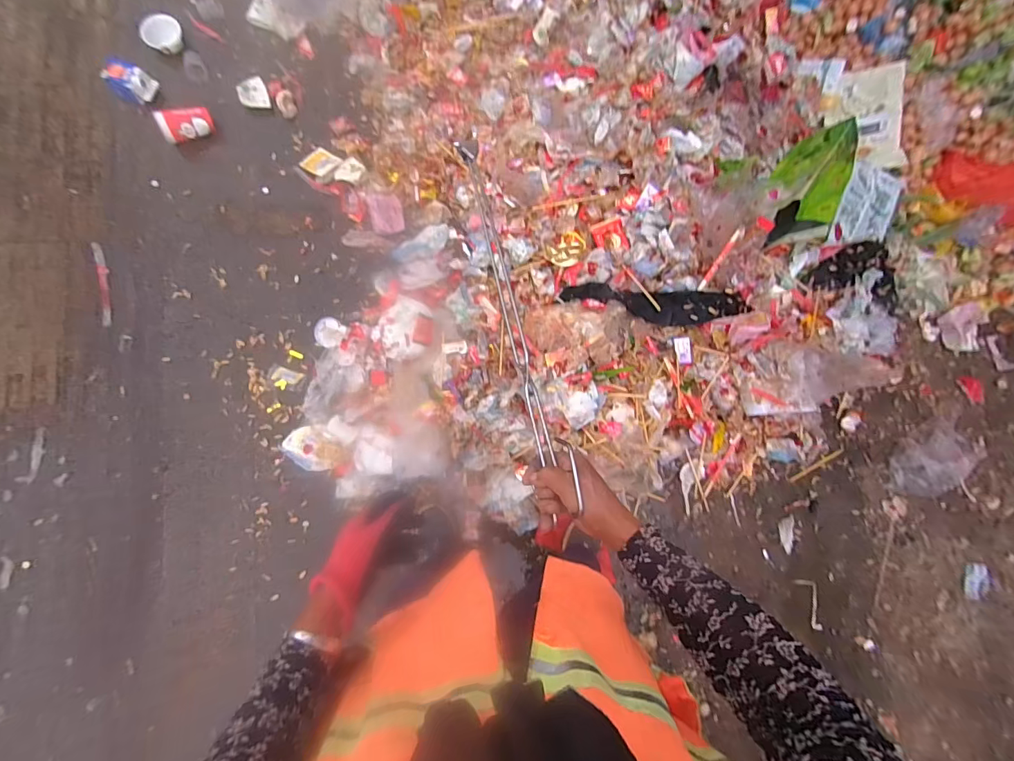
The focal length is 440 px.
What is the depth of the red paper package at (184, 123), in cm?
130.2
